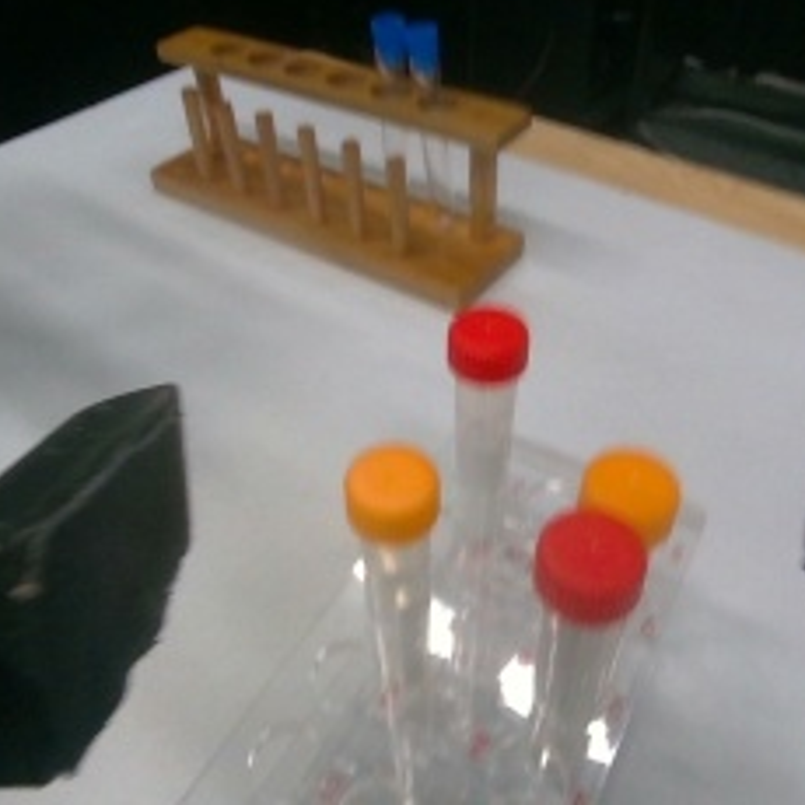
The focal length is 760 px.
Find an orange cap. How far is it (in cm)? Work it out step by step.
Location: (390, 477)
Edge pixels: (392, 446), (392, 540)
Apparent size = 540 - 446 = 94 px
Actual size ≈ 2.1 cm
Depth = focal length × actual size / apparent size = 760 × 2.1 / 94 = 17.0 cm
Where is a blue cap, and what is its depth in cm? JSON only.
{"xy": [390, 26], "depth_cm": 36.8}
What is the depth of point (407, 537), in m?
0.16
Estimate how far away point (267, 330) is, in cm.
39.1
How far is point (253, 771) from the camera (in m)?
0.17
